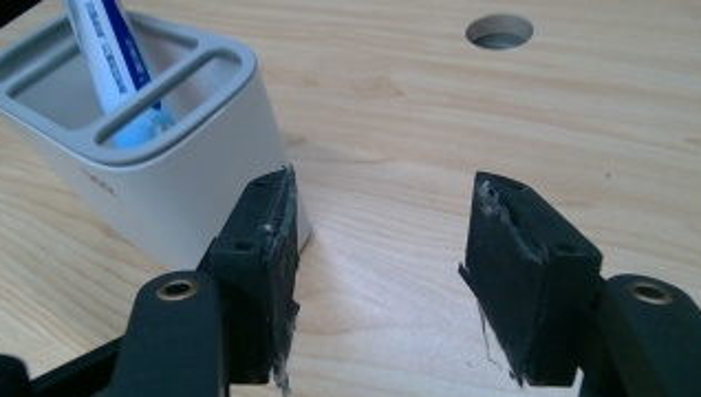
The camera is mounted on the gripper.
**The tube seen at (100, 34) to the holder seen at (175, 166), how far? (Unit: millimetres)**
78 mm

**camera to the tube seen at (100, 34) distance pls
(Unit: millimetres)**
199 mm

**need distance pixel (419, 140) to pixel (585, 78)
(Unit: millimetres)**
119 mm

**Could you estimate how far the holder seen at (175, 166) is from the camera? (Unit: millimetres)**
169 mm

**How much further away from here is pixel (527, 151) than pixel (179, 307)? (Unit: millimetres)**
217 mm

